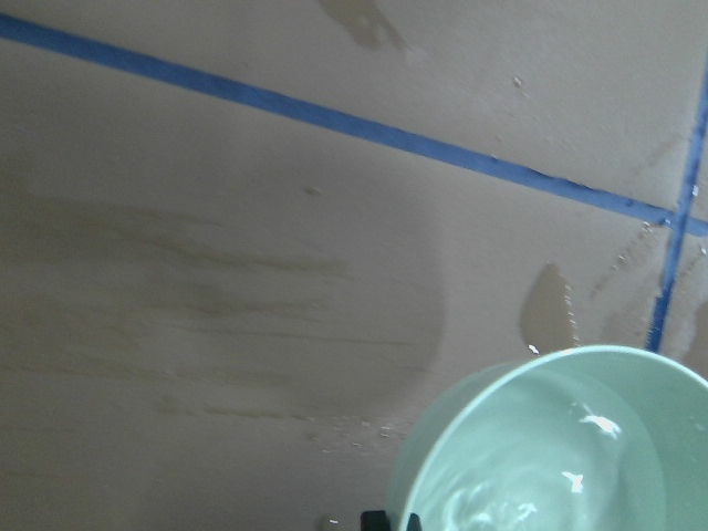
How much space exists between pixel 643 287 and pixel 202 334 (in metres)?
0.245

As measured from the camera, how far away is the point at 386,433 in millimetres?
261

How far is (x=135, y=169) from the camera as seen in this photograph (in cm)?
22.7

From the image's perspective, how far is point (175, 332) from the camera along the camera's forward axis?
9.19 inches

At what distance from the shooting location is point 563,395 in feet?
0.668

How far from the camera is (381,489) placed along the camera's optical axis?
261 millimetres

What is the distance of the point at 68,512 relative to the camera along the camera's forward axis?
225 millimetres

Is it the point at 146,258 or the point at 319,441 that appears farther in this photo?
the point at 319,441

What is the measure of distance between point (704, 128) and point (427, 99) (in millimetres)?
176

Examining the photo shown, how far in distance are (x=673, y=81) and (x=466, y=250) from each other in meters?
0.163

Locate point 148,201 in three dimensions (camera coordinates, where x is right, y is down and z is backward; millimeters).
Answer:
(-91, -30, -229)

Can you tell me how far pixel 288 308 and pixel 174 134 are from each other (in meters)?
0.094

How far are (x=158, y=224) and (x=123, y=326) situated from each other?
0.048 metres

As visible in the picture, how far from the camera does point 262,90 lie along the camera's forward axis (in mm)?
239

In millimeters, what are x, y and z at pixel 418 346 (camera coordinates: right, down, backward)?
(33, 40, -264)

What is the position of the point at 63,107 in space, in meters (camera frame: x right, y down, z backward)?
(-0.124, -0.068, -0.219)

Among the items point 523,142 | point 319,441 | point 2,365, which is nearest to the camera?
point 2,365

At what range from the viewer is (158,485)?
234 millimetres

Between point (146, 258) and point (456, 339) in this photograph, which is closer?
point (146, 258)

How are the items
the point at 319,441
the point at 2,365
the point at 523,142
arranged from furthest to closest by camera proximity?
the point at 523,142 > the point at 319,441 > the point at 2,365

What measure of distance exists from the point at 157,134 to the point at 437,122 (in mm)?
134

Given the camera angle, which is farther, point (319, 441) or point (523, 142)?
point (523, 142)

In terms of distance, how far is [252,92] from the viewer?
23.7 centimetres
